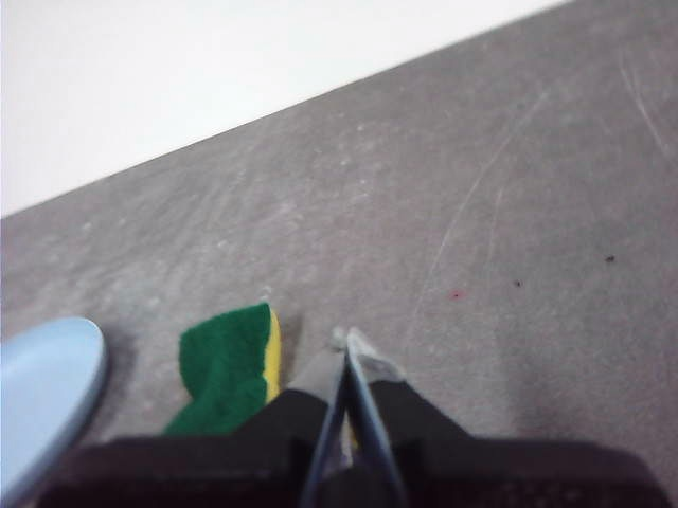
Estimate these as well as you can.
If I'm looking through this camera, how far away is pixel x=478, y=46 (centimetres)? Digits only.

64.9

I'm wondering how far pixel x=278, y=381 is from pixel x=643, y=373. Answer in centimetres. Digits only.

20.0

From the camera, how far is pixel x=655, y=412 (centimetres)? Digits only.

20.6

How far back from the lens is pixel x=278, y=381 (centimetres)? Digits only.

30.3

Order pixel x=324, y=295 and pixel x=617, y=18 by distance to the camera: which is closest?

pixel x=324, y=295

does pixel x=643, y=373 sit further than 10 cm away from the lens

Yes

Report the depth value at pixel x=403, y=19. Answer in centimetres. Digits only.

68.6

